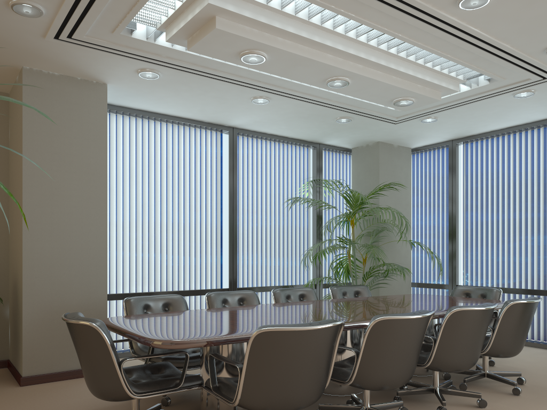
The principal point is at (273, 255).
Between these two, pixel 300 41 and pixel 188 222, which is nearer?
pixel 300 41

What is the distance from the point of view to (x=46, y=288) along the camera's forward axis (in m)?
4.60

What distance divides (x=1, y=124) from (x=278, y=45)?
3.40m

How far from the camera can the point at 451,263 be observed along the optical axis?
7.35 m

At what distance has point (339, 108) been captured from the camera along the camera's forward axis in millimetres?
5727

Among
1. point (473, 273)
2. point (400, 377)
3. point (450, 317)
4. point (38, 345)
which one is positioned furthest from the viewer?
point (473, 273)

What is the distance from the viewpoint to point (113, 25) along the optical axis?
12.1ft

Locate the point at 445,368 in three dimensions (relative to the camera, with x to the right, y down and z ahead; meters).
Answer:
(1.34, 0.88, 3.67)

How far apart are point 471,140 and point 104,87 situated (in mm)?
5220

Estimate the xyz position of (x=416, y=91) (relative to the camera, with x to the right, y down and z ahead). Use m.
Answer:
(1.42, -1.62, 4.67)

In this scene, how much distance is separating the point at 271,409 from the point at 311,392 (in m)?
0.27

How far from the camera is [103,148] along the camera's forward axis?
4.92 meters

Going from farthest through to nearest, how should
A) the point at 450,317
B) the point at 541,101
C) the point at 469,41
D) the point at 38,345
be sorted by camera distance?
the point at 541,101, the point at 38,345, the point at 469,41, the point at 450,317

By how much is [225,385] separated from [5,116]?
13.8 feet

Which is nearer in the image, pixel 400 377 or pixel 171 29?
pixel 400 377

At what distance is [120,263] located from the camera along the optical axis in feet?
19.0

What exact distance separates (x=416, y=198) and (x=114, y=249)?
5.05 meters

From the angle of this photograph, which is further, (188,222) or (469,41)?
(188,222)

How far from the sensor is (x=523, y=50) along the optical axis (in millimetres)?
4140

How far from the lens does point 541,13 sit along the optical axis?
3.50 m

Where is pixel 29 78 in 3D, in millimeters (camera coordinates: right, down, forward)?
(-2334, -1694, 4509)

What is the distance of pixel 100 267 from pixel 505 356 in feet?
13.2

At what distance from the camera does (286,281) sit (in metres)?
7.31
